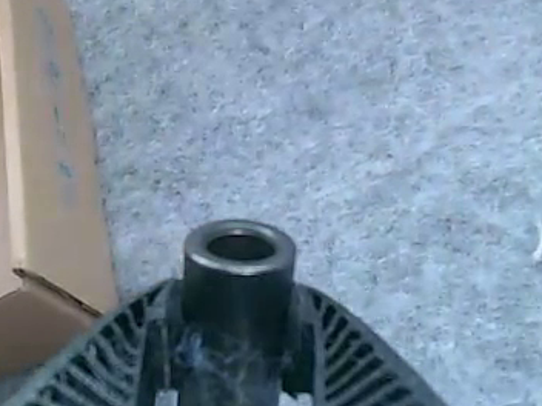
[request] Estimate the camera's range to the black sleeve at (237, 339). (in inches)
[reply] 4.4
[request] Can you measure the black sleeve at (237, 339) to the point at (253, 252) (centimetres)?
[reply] 1.5
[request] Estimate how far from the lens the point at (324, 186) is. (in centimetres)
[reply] 22.2
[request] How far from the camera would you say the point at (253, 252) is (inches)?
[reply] 4.6
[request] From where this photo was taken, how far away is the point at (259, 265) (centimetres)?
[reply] 10.8
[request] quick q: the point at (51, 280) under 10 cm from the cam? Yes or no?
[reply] no
